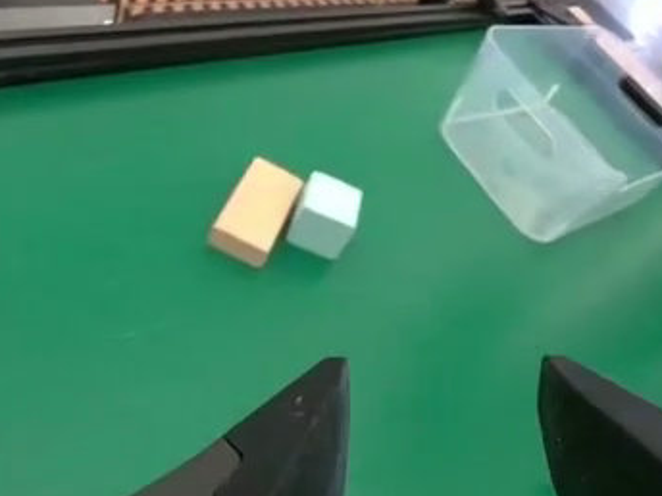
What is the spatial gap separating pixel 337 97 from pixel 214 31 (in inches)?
3.69

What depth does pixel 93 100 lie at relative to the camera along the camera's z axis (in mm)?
357

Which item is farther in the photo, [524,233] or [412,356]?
[524,233]

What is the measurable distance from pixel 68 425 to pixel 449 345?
0.20m

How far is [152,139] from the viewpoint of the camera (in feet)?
1.17

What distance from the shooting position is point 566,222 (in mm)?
418

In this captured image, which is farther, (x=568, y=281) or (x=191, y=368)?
(x=568, y=281)

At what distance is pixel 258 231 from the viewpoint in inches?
12.80

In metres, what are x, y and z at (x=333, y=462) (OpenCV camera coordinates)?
(0.001, 0.030, 0.086)

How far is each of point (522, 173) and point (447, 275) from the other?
0.311 feet

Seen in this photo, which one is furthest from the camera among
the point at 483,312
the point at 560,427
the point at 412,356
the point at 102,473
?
the point at 483,312

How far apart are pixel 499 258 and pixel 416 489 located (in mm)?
183

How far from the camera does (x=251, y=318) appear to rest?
310 mm

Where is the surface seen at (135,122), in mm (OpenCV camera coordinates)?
(-107, -69, 360)

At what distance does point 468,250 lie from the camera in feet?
1.34

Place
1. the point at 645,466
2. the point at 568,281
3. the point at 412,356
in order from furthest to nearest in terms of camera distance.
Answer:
the point at 568,281 → the point at 412,356 → the point at 645,466

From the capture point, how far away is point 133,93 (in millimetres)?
372

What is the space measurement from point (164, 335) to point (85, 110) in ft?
0.46

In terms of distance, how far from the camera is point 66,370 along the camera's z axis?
0.854ft

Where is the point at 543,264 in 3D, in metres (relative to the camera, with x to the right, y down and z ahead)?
(0.152, 0.012, 0.432)

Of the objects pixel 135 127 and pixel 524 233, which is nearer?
pixel 135 127

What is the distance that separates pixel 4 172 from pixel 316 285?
15.8 cm

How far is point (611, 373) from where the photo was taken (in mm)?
390
